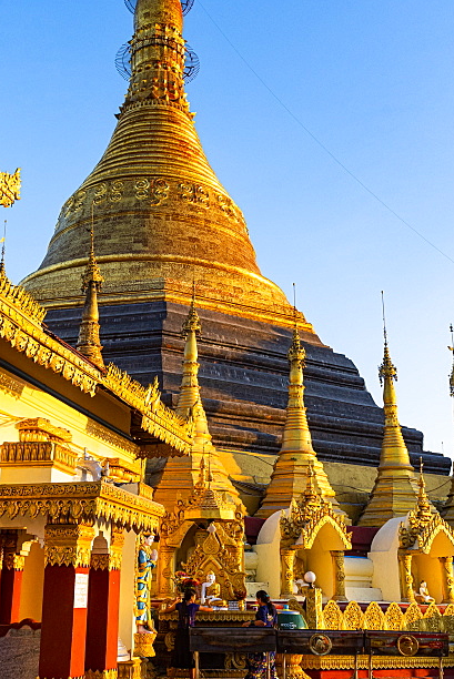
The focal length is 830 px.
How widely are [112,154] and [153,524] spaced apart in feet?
93.2

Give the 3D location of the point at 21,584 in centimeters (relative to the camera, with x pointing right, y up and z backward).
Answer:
(-226, -269, -901)

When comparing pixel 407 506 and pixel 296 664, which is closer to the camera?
pixel 296 664

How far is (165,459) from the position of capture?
721 inches

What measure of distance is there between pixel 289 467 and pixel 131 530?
1360 centimetres

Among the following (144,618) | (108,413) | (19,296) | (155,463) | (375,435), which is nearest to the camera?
(19,296)

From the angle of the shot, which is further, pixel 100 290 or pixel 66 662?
pixel 100 290

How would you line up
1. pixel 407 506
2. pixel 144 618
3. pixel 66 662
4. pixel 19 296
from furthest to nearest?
1. pixel 407 506
2. pixel 144 618
3. pixel 19 296
4. pixel 66 662

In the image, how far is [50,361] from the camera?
30.4 ft

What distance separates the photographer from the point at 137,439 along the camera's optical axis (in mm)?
14267

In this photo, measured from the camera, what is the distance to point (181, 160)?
1340 inches

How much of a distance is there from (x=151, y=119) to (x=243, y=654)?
26.7 m

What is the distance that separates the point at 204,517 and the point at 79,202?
21340 millimetres

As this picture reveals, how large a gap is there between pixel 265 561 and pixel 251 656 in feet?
15.6

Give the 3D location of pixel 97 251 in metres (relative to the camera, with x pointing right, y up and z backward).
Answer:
(-4.90, 3.33, -31.04)

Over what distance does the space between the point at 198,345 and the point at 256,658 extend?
15011 millimetres

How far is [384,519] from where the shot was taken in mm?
22768

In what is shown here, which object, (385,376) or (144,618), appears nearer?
(144,618)

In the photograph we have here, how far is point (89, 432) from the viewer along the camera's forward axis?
12.3 meters

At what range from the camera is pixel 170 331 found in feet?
86.3

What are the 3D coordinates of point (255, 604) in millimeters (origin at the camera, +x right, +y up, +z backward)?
(503, -4666, -14647)

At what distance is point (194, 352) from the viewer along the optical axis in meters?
21.1

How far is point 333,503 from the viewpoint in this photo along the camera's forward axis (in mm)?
21073
